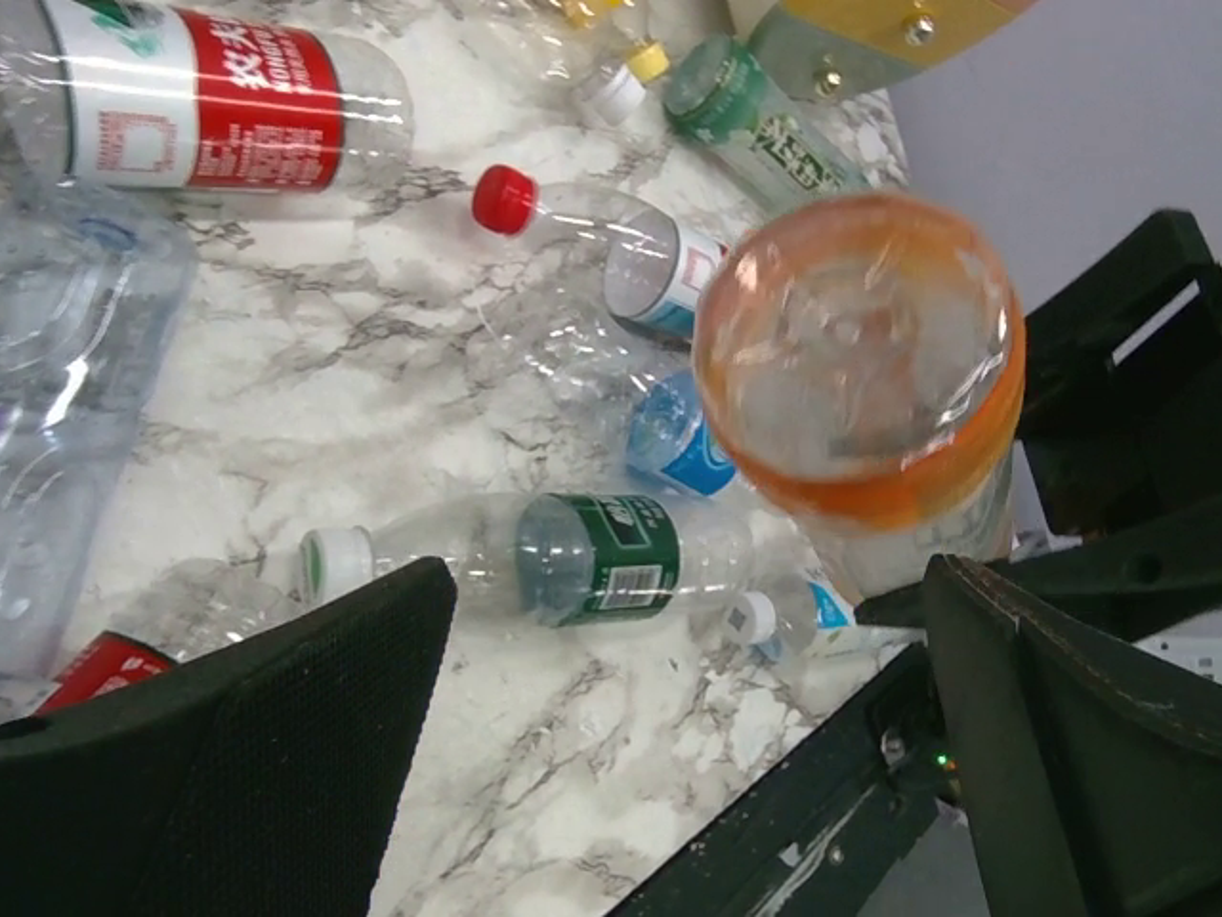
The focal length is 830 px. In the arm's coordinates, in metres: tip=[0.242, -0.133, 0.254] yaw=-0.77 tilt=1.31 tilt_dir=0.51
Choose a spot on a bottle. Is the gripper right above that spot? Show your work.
Bottle: at (35, 383)
Going straight down, the gripper lands at: (219, 656)
Error right in the image: about -0.074 m
Error up in the image: about 0.084 m
Image right, in the arm's axes = (cos(yaw), sin(yaw)) = (cos(-0.77), sin(-0.77)) = (0.718, -0.696)
Image up, in the arm's axes = (-sin(yaw), cos(yaw)) = (0.696, 0.718)
Move = error right * image right + error up * image up = -0.074 * (0.718, -0.696) + 0.084 * (0.696, 0.718) = (0.005, 0.112) m
Target = tip + move = (0.242, -0.133) + (0.005, 0.112) = (0.247, -0.021) m
Length of the move = sqrt(0.005^2 + 0.112^2) = 0.112 m
Lined up (within 0.02 m)? 0.112 >= 0.02, so no
